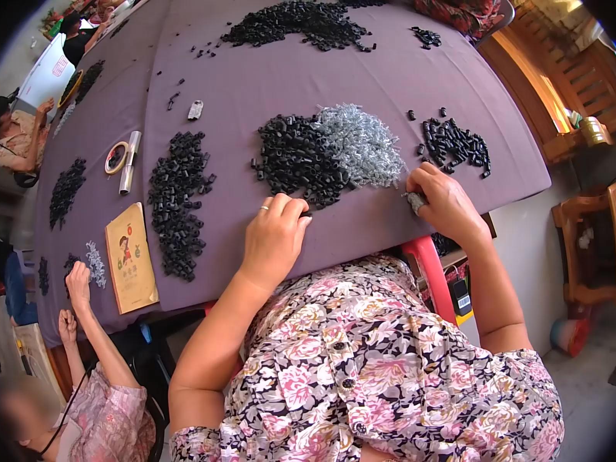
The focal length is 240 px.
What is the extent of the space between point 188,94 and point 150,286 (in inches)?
16.64

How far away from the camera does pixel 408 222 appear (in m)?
0.350

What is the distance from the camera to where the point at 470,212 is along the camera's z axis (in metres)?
0.264

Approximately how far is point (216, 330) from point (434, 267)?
356 millimetres

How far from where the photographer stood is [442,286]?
35.6 cm

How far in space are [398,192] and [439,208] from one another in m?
0.091

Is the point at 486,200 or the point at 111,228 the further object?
the point at 111,228

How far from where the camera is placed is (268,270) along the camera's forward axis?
0.291 meters

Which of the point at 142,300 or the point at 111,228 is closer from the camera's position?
the point at 142,300

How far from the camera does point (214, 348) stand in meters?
0.260

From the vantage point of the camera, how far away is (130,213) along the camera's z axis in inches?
15.92

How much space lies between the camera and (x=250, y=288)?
289 mm

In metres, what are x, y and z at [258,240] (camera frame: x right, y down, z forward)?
(-0.064, 0.012, 0.300)

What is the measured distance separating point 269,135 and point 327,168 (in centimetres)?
11.6

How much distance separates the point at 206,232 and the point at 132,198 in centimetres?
24.7

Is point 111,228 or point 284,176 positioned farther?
point 111,228

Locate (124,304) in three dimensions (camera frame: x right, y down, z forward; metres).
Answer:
(-0.395, 0.149, 0.374)

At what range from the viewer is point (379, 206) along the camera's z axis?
1.158 ft

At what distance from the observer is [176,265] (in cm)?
35.7

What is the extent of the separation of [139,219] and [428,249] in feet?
1.840

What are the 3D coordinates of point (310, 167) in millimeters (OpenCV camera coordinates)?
(4, -96, 348)
